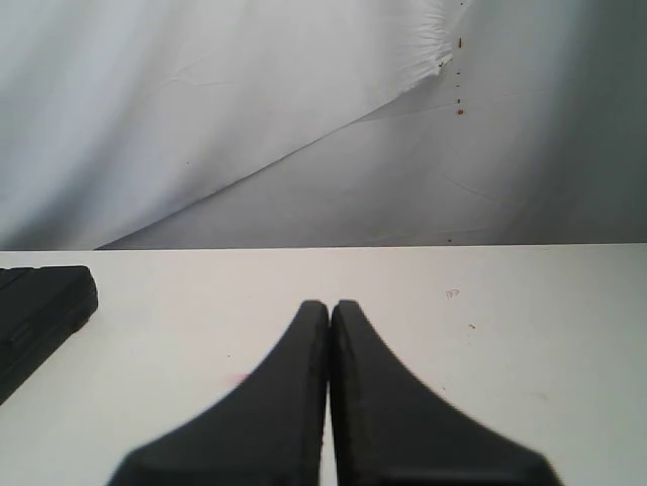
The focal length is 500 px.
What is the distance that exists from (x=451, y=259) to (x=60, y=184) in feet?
2.55

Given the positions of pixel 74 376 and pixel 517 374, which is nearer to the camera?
pixel 517 374

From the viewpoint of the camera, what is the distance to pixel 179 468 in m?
0.05

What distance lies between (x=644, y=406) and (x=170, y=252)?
596 mm

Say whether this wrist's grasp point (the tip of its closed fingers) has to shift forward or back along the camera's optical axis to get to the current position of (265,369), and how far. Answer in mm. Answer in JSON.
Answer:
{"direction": "back", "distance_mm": 37}

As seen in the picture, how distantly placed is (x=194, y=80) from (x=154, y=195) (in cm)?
24.5

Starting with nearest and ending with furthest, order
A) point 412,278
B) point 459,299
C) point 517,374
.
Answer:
point 517,374, point 459,299, point 412,278

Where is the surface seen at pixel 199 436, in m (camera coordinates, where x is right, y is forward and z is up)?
(-0.015, 0.061, -0.026)

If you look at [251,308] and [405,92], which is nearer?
[251,308]

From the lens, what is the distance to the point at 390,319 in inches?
20.79

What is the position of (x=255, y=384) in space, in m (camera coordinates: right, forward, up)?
(-0.011, 0.078, -0.025)

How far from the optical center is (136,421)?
41.6 cm

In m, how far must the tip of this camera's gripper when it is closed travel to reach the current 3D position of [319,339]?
0.03

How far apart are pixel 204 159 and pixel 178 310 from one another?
43.6cm

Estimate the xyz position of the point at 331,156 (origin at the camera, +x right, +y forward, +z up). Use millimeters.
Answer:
(16, 927, 123)

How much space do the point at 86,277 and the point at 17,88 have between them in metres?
0.55

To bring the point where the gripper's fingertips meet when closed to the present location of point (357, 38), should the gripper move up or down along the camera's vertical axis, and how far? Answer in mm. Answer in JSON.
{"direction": "up", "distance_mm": 342}

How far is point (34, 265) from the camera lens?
29.32 inches

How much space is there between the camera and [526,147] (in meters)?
0.88

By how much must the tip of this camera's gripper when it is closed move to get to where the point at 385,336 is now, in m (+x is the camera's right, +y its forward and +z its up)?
(0.062, 0.380, -0.081)

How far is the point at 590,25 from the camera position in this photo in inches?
31.28

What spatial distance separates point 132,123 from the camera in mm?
933

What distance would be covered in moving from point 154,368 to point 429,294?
30.2cm

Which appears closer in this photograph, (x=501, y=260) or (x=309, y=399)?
(x=309, y=399)

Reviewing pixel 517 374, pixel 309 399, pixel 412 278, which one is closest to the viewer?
pixel 309 399

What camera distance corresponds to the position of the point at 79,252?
0.77 metres

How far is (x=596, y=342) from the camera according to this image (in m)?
0.47
